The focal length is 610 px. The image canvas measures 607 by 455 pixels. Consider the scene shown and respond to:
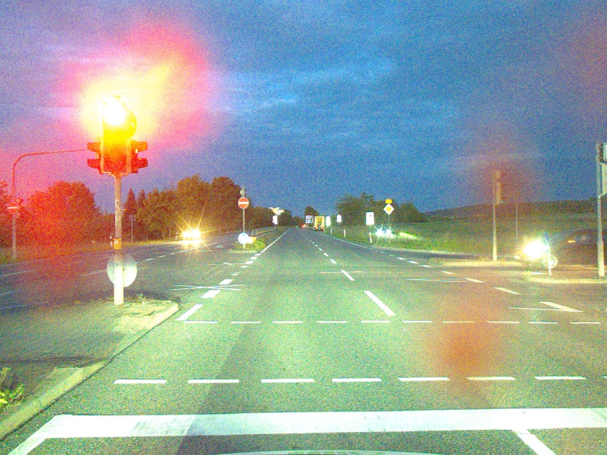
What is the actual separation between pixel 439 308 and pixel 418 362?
4.78 m

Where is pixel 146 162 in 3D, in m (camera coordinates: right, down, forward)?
(-2.73, -1.09, 10.64)

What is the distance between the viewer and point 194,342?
26.7 feet

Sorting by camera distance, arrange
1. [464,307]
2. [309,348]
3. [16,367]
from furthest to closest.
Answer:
[464,307] > [309,348] > [16,367]

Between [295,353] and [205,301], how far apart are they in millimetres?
5449

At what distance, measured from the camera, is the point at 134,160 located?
1057 cm

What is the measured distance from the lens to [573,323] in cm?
1001

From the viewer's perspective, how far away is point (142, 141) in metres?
10.9

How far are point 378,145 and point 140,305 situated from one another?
3674 centimetres

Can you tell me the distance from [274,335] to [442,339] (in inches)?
90.6

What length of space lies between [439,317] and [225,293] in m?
5.44

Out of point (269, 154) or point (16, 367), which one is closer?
point (16, 367)

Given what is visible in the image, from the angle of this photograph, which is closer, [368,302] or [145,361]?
[145,361]

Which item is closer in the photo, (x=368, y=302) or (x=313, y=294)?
(x=368, y=302)

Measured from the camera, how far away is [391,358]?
282 inches

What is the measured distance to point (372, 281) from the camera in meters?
17.3

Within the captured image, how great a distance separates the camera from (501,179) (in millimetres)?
26202

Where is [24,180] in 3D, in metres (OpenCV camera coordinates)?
(-15.86, -2.56, 34.89)

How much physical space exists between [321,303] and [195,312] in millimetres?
2647

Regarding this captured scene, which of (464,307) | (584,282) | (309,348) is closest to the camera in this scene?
(309,348)

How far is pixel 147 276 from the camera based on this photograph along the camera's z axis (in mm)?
19065

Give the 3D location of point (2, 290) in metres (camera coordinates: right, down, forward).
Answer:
(-7.97, 1.58, 16.23)

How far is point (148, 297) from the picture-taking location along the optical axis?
43.5 ft
